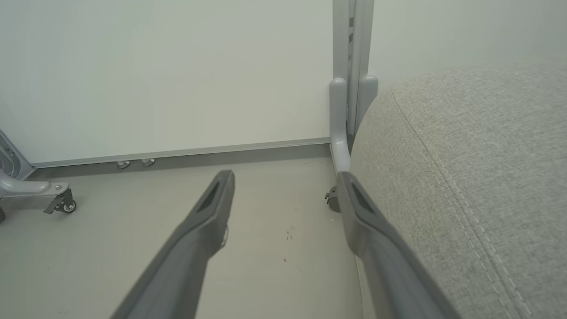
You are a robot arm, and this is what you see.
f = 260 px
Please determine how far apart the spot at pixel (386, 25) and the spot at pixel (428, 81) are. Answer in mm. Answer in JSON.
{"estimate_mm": 291}

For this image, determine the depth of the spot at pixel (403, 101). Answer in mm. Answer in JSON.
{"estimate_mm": 289}

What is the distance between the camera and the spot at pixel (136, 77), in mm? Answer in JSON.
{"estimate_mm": 590}

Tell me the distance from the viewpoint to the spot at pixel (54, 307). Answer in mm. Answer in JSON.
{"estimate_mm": 482}

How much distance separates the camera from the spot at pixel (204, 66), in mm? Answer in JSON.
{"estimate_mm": 573}

